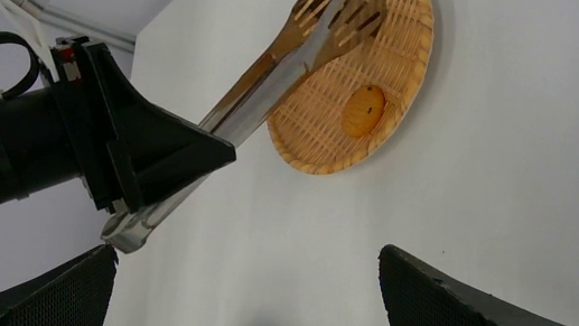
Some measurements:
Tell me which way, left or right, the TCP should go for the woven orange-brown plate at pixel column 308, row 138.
The side of the gripper that the woven orange-brown plate is on is the right.
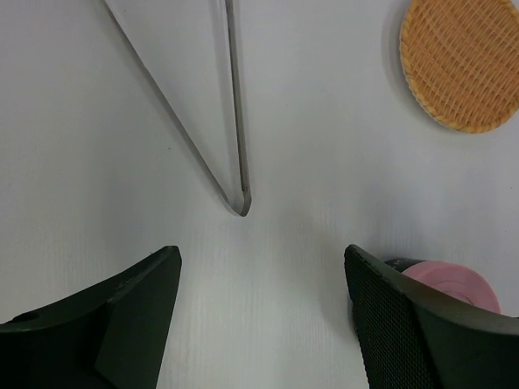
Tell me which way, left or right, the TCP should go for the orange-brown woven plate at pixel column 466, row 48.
The side of the gripper that the orange-brown woven plate is on is the right.
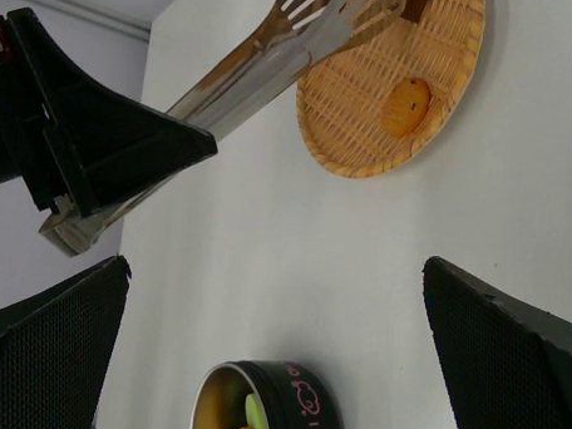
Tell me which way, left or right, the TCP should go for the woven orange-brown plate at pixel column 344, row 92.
The side of the gripper that the woven orange-brown plate is on is the right.
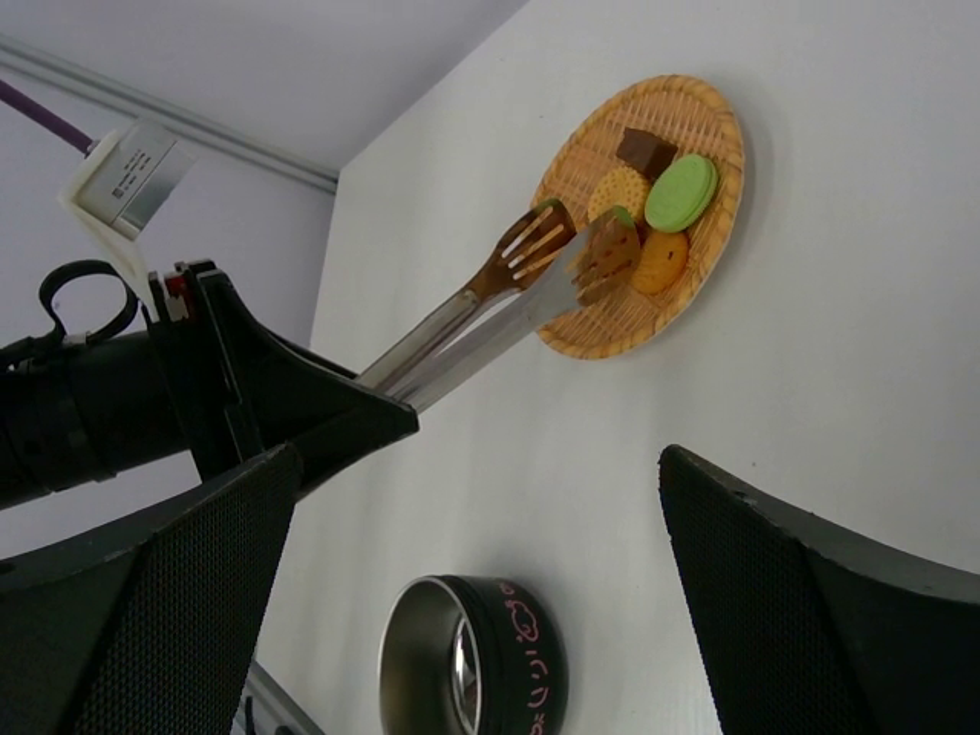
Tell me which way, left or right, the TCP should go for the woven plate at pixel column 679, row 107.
The side of the gripper that the woven plate is on is the right.
